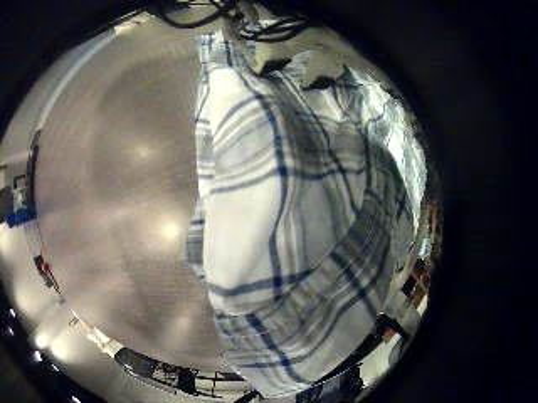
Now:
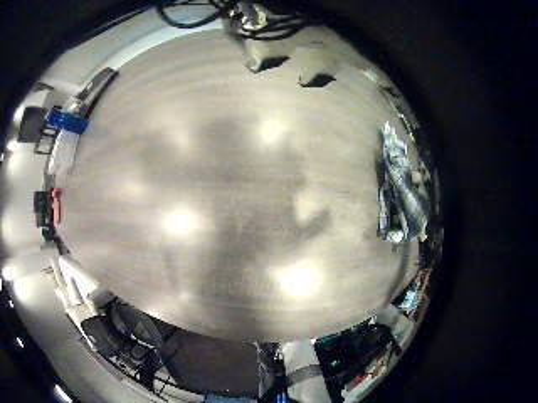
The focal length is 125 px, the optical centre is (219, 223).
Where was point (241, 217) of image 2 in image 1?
[115, 300]
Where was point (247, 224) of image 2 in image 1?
[121, 305]
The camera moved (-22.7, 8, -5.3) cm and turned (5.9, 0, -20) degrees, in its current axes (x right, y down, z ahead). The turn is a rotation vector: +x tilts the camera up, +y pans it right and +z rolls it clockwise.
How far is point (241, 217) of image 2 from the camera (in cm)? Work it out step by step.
In image 1: (115, 300)
Lens distortion: too large to triangulate
Depth ≈ 18.1 cm
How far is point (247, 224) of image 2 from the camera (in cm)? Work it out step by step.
In image 1: (121, 305)
Lens distortion: too large to triangulate
Depth ≈ 18.0 cm
